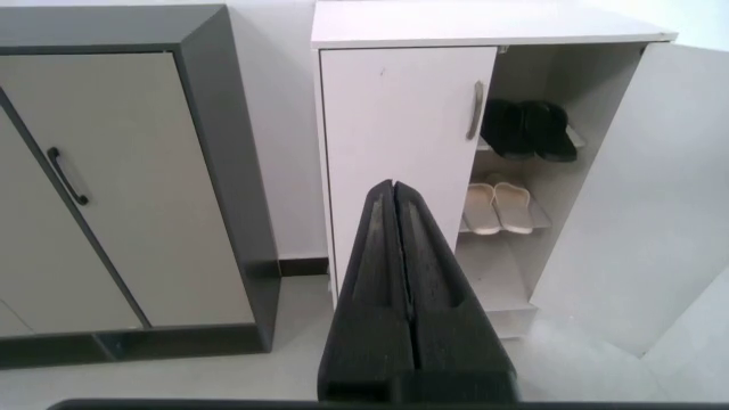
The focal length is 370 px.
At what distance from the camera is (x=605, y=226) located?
0.684 m

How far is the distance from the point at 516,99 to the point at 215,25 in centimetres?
62.1

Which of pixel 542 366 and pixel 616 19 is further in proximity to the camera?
pixel 542 366

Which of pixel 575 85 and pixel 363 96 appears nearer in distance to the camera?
pixel 363 96

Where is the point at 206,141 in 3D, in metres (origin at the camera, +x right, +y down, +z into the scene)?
(-0.225, -0.100, 0.550)

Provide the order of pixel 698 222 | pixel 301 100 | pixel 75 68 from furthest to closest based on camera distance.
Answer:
1. pixel 301 100
2. pixel 698 222
3. pixel 75 68

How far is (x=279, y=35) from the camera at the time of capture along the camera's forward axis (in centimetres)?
72.1

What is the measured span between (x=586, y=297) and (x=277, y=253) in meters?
0.769

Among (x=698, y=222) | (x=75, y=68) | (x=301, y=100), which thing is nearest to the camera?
(x=75, y=68)

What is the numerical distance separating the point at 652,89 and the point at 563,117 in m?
0.152

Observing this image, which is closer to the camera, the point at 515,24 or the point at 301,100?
the point at 515,24

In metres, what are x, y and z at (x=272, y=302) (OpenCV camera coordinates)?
(-0.230, 0.240, 0.984)

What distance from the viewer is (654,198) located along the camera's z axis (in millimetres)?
617

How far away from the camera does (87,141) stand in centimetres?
54.5

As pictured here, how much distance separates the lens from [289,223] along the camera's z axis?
101.5cm

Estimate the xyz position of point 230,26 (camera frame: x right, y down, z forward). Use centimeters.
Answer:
(-23.9, -33.6, 68.9)

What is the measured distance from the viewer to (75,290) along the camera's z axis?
752 mm

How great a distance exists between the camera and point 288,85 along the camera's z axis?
78.1 cm

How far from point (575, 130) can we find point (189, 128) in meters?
0.662

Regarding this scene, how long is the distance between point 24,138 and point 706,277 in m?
1.102

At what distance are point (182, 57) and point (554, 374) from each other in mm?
1025

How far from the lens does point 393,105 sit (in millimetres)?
538

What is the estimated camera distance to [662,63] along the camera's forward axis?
0.518 meters
